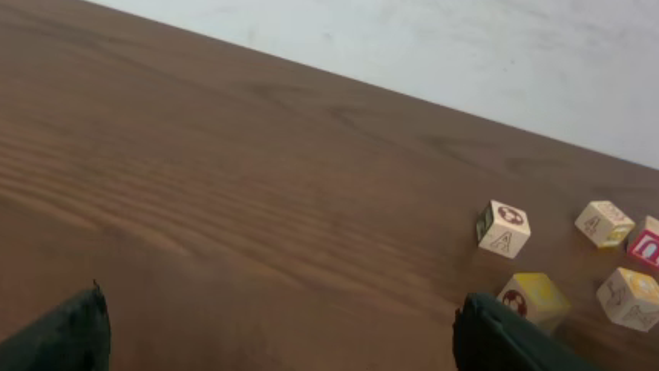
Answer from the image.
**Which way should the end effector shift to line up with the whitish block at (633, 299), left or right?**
right

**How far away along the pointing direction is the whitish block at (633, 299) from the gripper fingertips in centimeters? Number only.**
19.8

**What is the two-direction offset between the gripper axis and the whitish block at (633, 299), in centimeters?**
25.2 right, then 18.6 down

